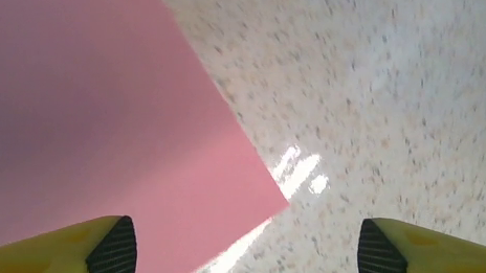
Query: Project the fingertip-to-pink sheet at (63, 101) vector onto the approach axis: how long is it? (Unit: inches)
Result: Roughly 3.1 inches
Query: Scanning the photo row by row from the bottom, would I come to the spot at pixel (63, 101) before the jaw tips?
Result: No
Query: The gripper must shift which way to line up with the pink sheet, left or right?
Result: Left
